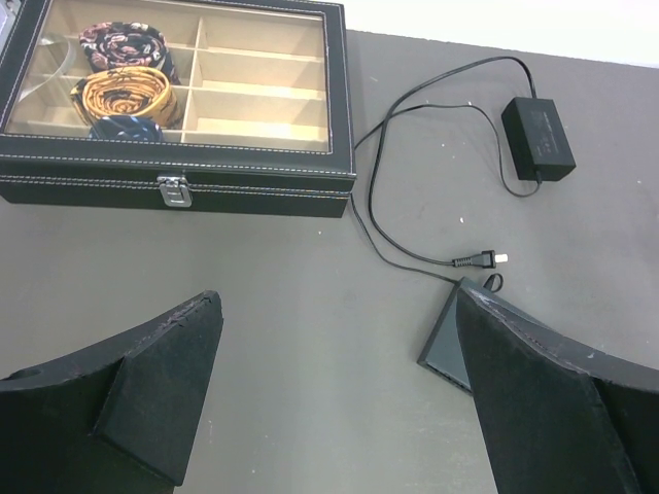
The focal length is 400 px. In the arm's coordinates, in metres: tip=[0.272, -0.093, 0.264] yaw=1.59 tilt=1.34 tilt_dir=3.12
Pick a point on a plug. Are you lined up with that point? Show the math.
Plug: at (486, 259)
Spot straight below the gripper: (294, 386)
Offset right in the image ≈ 0.203 m
Offset up in the image ≈ 0.136 m
Image right, in the arm's axes = (cos(yaw), sin(yaw)) = (cos(1.59), sin(1.59)) = (-0.019, 1.000)
Image up, in the arm's axes = (-sin(yaw), cos(yaw)) = (-1.000, -0.019)
Move = offset right × image right + offset up × image up = 0.203 × (-0.019, 1.000) + 0.136 × (-1.000, -0.019) = (-0.140, 0.200) m
Target = tip + move = (0.272, -0.093) + (-0.140, 0.200) = (0.132, 0.107) m
Distance to move = √((-0.140)² + 0.200²) = 0.244 m
Lined up (within 0.02 m)? 0.244 ≥ 0.02, so no
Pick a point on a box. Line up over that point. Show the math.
Box: at (202, 105)
Spot straight below the gripper: (294, 386)
Offset right in the image ≈ -0.119 m
Offset up in the image ≈ 0.290 m
Image right, in the arm's axes = (cos(yaw), sin(yaw)) = (cos(1.59), sin(1.59)) = (-0.019, 1.000)
Image up, in the arm's axes = (-sin(yaw), cos(yaw)) = (-1.000, -0.019)
Move = offset right × image right + offset up × image up = -0.119 × (-0.019, 1.000) + 0.290 × (-1.000, -0.019) = (-0.288, -0.125) m
Target = tip + move = (0.272, -0.093) + (-0.288, -0.125) = (-0.016, -0.218) m
Distance to move = √((-0.288)² + (-0.125)²) = 0.314 m
Already lined up (within 0.02 m)? 0.314 ≥ 0.02, so no
